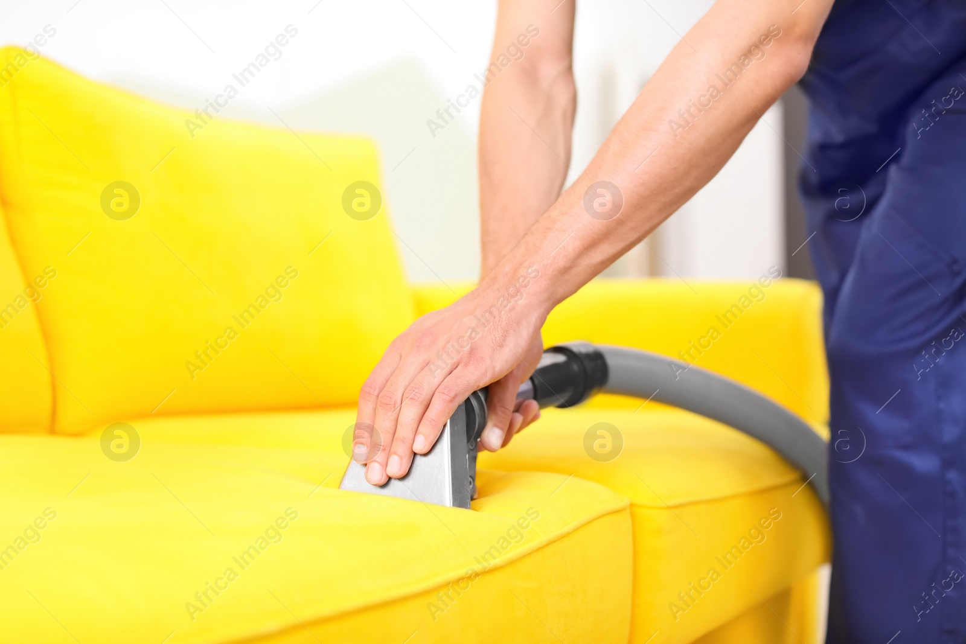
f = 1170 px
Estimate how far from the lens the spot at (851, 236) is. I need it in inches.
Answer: 41.0 inches.
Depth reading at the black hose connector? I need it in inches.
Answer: 40.6 inches.
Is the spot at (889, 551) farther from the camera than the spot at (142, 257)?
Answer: No.
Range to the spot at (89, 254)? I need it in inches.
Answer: 45.0 inches.
